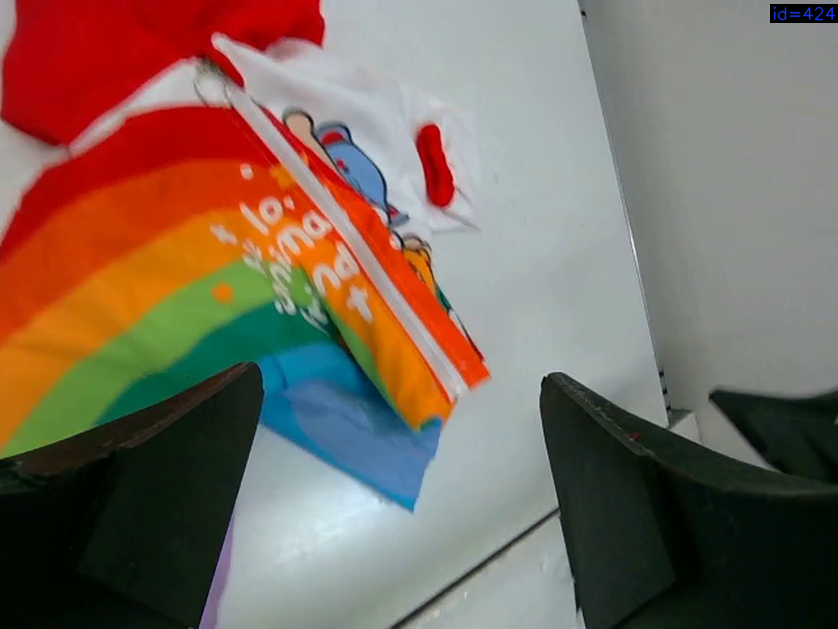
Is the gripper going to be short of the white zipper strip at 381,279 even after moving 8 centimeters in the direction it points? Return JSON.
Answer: {"value": true}
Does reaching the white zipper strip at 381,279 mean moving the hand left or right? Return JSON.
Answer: {"value": "left"}
